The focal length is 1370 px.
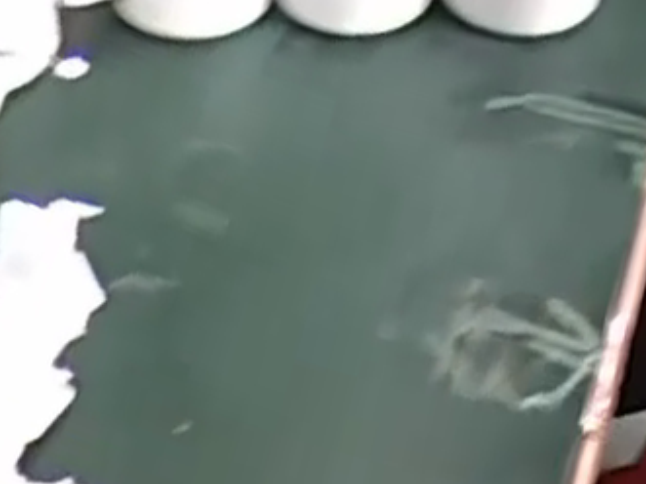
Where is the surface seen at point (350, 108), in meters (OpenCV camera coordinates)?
(0.010, -0.047, 0.476)

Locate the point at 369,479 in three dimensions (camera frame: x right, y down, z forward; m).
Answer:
(0.012, 0.060, 0.355)

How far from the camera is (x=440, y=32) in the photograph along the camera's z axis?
494mm

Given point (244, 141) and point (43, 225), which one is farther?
point (244, 141)

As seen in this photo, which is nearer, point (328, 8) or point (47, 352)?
point (47, 352)

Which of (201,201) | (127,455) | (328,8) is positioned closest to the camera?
(127,455)

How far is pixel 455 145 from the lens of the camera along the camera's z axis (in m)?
0.475

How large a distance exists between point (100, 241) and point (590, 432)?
146 millimetres

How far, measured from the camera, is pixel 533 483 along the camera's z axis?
358 millimetres

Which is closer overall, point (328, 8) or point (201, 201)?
point (201, 201)

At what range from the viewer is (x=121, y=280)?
393 mm

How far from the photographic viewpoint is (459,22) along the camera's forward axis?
0.499 m

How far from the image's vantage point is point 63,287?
0.384 m

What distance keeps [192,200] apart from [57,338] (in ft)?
0.247

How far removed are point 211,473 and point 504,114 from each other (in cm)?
18.0

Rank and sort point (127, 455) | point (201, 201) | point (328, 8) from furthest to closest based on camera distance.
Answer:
1. point (328, 8)
2. point (201, 201)
3. point (127, 455)

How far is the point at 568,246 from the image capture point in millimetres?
467

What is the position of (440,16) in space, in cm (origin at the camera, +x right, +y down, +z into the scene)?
(4.3, -8.2, 49.8)

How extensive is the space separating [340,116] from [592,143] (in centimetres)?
8.6

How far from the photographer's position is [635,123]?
0.466 metres

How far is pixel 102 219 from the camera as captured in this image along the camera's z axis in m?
0.393

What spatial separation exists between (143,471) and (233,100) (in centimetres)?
15.9
